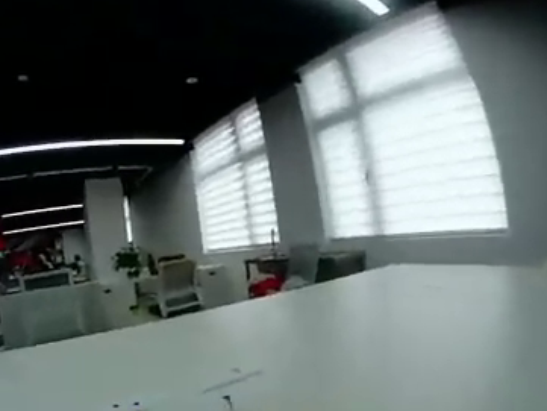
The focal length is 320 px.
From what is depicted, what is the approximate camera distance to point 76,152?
14.037 ft

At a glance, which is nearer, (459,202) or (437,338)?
(437,338)

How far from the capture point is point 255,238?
3910 mm

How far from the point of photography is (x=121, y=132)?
13.210ft

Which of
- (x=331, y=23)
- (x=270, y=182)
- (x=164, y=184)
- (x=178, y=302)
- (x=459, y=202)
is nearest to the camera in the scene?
(x=459, y=202)

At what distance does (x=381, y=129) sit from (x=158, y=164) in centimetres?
423.4

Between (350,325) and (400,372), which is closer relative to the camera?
(400,372)

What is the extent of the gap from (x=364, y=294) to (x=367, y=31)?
2372 mm

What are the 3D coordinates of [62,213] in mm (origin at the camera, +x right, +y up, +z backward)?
(-3535, 18, -4641)

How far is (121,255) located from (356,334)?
10.971 ft

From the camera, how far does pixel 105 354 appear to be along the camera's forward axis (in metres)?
0.67

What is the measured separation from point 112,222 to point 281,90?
346.5cm

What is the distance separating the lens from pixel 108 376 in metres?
0.52

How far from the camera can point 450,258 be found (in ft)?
6.70

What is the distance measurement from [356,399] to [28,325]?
1.19 metres

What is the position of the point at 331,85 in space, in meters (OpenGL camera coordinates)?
(0.582, 1.143, -2.878)

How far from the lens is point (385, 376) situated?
0.45 meters

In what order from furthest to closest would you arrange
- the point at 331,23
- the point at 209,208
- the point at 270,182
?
the point at 209,208
the point at 270,182
the point at 331,23

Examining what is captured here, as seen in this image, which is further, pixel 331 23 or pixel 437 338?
pixel 331 23

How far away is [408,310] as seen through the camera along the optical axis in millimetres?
846

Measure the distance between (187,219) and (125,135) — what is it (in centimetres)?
179.1

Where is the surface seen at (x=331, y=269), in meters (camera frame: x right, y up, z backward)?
(0.459, -0.478, -2.466)

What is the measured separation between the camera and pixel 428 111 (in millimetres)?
2167
